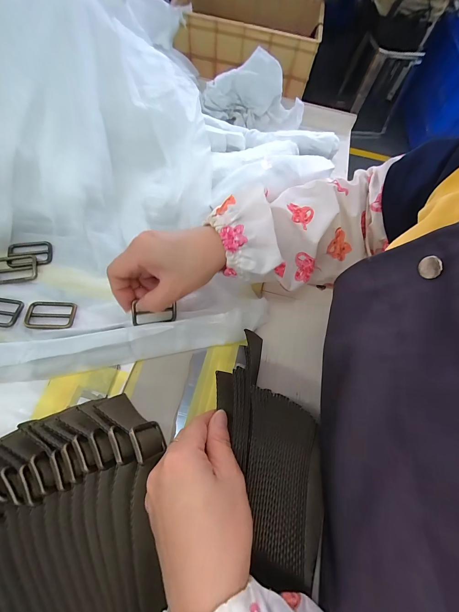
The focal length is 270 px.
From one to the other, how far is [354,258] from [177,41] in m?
1.911

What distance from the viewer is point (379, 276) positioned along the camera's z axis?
0.556 feet

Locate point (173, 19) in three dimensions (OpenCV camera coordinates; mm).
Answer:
(-94, -484, 450)

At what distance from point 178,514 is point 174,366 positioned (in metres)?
0.131

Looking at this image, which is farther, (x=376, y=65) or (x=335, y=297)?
(x=376, y=65)

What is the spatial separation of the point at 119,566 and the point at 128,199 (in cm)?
32.6

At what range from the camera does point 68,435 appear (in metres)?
0.203

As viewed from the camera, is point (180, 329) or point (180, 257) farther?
point (180, 329)

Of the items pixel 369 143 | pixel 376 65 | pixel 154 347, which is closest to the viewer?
pixel 154 347

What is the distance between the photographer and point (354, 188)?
0.267m

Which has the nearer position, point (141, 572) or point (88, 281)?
point (141, 572)

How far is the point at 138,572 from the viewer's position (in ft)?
0.589

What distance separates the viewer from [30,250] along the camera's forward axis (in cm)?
29.9

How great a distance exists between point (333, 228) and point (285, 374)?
0.155m

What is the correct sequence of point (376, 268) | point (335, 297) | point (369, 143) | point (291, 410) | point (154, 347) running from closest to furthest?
point (376, 268) → point (335, 297) → point (291, 410) → point (154, 347) → point (369, 143)

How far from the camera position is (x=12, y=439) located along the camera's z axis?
0.200 meters

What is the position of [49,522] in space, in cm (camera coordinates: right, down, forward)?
(-12.3, 14.8, 18.2)

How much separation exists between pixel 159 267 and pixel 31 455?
0.167 meters

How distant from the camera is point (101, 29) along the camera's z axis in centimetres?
30.8

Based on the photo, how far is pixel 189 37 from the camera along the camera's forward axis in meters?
1.452

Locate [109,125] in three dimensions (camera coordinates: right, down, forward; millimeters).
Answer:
(-140, -209, 309)

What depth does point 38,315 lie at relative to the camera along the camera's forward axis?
0.882ft

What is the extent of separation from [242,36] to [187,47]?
319 millimetres
